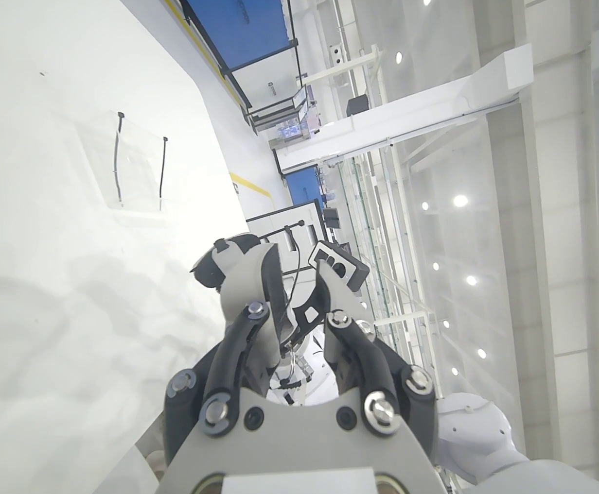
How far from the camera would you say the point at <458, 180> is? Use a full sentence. Along the camera's viewing axis, the point at <458, 180> is 3.47 m out.
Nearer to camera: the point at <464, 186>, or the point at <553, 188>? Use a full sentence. Measured from the camera, the closer of the point at <464, 186> and the point at <553, 188> is the point at <553, 188>.
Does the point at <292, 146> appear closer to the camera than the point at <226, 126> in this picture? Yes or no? no
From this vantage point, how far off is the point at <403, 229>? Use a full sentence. The z-distance from the camera to the point at <403, 229> is 4.22 m.
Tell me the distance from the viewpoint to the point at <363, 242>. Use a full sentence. The z-distance from the camera to the point at <363, 242> is 4.54 m.
